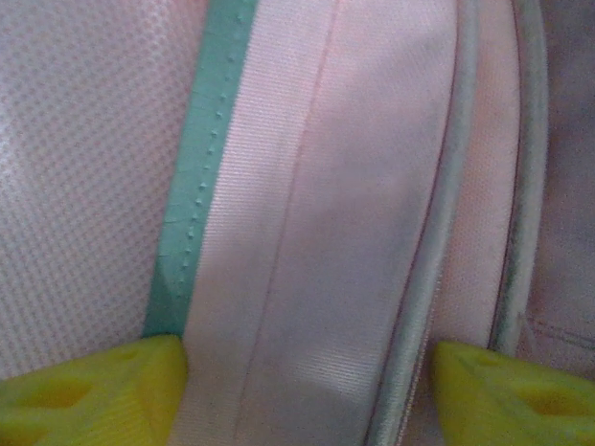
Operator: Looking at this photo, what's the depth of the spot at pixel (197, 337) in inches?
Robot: 3.5 in.
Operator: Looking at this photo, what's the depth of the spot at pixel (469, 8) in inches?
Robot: 3.8 in.
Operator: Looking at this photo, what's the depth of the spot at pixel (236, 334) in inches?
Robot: 3.5 in.
